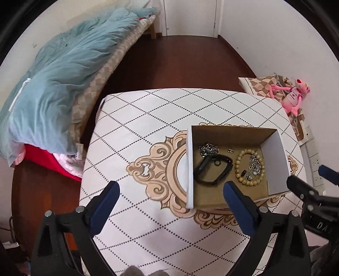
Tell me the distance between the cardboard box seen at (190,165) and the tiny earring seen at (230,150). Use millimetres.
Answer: 123 millimetres
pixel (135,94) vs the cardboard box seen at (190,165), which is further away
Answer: Pixel (135,94)
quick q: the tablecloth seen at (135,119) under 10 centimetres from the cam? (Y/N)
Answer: N
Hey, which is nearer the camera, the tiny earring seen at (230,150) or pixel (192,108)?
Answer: The tiny earring seen at (230,150)
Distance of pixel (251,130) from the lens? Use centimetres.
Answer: 19.6 centimetres
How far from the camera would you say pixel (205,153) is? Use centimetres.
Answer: 23.5 centimetres
